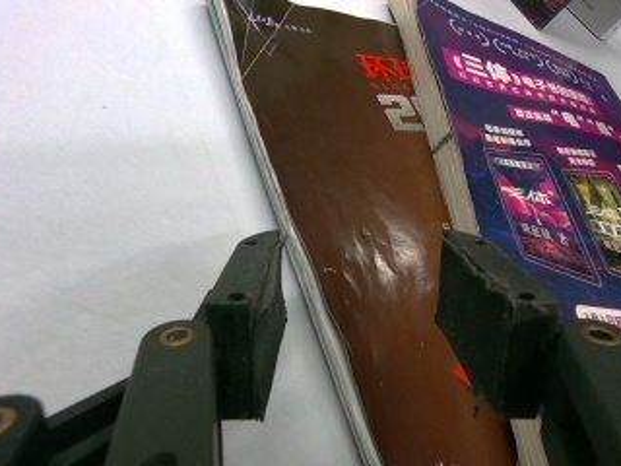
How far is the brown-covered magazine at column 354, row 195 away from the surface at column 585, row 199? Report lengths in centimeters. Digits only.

12.3

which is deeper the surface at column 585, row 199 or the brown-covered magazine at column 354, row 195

surface at column 585, row 199

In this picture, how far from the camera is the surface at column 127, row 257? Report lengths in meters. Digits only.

0.121

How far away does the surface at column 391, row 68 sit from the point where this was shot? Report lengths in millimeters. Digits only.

210

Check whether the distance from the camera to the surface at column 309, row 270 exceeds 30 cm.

No.

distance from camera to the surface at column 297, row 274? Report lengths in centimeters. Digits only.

13.3

